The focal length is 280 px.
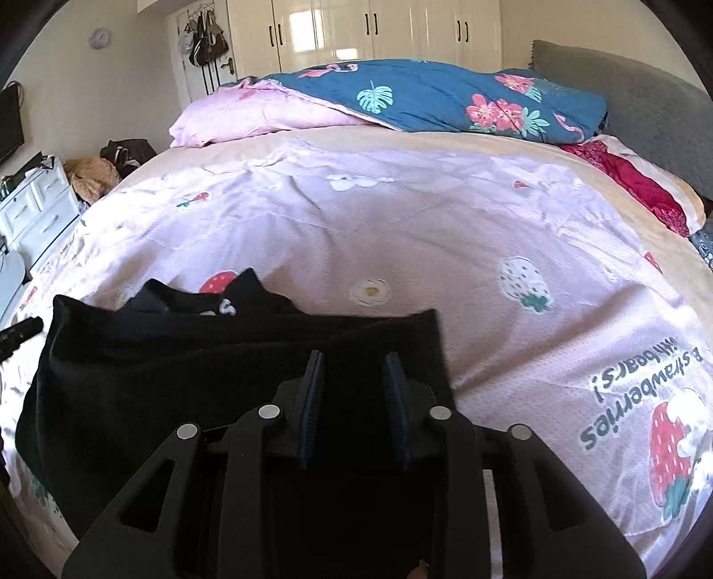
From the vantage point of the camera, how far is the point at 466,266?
24.2 centimetres

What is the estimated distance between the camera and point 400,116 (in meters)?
0.665

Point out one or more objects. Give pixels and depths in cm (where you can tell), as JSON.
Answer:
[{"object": "round wall clock", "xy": [99, 38]}, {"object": "pink strawberry-print sheet", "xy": [401, 232], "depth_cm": 28.4}]

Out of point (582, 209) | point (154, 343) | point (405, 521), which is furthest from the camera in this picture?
point (582, 209)

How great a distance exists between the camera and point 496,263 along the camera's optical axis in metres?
0.242

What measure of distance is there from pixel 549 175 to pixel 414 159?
10.77 inches

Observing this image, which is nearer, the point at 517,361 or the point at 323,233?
the point at 517,361

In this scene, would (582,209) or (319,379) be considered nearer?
(319,379)

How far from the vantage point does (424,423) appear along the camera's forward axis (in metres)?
0.075

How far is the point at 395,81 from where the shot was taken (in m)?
0.633

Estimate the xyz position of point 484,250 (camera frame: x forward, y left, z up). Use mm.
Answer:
(255, -133, 43)

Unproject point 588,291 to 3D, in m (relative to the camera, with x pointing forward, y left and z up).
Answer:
(0.206, -0.243, 0.001)

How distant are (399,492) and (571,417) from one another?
0.130 metres

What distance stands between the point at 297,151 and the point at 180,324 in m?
0.411

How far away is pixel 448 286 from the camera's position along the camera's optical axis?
22.7 centimetres

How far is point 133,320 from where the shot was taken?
193 millimetres

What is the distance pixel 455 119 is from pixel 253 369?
82.8 cm

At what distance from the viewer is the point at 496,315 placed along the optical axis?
200 mm
